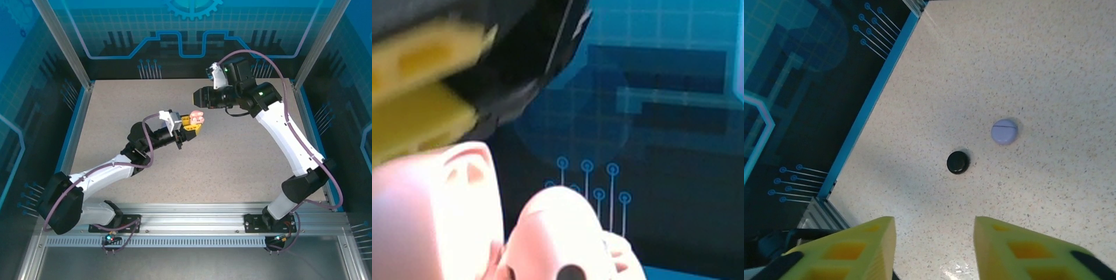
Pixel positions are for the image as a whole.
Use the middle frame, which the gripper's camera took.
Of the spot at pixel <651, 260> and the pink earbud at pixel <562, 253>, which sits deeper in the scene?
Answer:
I'd go with the spot at pixel <651, 260>.
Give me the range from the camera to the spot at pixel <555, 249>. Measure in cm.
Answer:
Close to 6.5 cm.
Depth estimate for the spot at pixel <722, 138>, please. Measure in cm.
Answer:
Its depth is about 66.8 cm.
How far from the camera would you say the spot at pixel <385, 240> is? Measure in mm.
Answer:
Roughly 69 mm from the viewpoint.
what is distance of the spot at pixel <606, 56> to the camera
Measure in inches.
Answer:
I'd say 27.4 in.
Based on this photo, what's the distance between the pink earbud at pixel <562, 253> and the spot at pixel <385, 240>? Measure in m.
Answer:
Close to 0.023 m.
